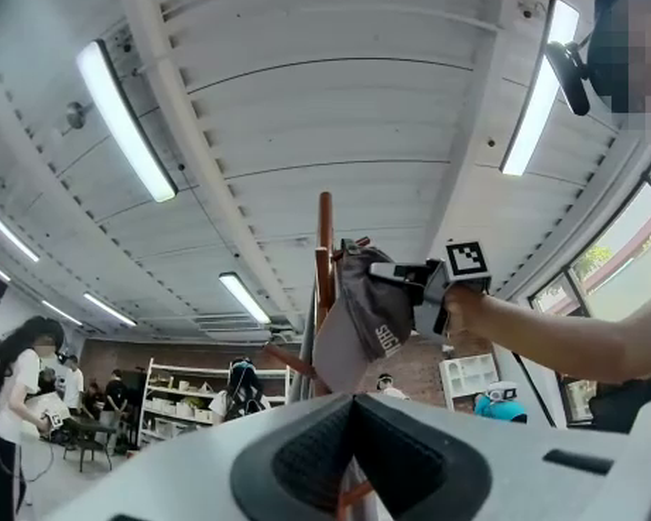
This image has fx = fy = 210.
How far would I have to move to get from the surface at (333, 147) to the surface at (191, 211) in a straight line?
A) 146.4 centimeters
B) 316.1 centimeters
A)
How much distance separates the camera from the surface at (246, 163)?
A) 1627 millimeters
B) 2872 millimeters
A)
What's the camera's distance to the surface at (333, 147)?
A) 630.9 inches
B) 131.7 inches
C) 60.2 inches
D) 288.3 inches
C)
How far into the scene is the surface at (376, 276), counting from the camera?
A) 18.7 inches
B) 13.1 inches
B)
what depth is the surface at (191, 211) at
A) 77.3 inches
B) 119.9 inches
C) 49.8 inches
A)
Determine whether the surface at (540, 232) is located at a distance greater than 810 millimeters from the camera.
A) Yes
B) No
A)
